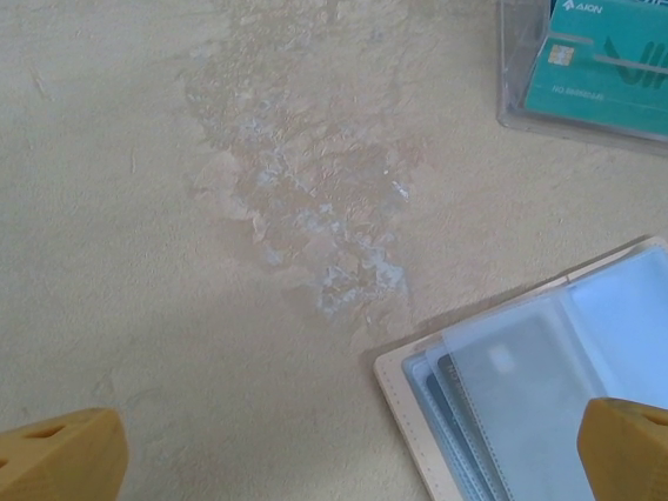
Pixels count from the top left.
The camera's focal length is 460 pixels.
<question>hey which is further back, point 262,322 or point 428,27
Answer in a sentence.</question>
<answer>That would be point 428,27.</answer>
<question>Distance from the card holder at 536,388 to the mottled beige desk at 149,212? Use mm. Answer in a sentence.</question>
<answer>My estimate is 181 millimetres.</answer>
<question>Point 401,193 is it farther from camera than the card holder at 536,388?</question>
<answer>yes</answer>
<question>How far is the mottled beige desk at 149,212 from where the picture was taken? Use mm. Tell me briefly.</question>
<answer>Maybe 206 millimetres.</answer>
